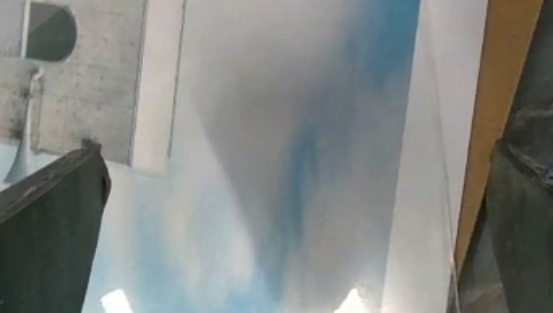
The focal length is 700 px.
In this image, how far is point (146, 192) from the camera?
0.188 m

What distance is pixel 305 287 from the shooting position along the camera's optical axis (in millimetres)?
172

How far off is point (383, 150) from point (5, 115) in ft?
0.372

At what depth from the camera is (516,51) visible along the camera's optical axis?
147 millimetres

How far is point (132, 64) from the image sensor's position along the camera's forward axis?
18.6 centimetres

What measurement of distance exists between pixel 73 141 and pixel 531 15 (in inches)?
4.90

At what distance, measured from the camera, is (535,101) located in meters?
0.147

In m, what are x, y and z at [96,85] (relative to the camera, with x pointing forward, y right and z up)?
(0.191, -0.049, 0.020)

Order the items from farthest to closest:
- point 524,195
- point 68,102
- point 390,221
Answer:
point 68,102
point 390,221
point 524,195

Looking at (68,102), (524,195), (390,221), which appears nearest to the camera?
(524,195)

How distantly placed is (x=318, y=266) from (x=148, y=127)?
0.188ft

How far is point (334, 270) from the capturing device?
0.168m

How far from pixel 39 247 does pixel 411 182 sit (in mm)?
82

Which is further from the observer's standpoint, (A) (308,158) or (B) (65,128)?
(B) (65,128)

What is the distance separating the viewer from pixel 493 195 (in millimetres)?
143

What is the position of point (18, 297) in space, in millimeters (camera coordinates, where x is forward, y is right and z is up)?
(108, -38, -21)

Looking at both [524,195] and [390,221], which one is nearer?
[524,195]

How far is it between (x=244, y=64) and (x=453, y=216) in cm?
6.2

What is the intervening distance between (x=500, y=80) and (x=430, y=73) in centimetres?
1.5

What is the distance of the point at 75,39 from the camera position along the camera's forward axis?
19.3 cm

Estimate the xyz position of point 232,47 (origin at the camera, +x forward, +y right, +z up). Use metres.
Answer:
(0.173, -0.011, 0.027)

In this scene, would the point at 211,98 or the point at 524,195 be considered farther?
the point at 211,98

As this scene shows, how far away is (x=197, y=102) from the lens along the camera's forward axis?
0.179 metres
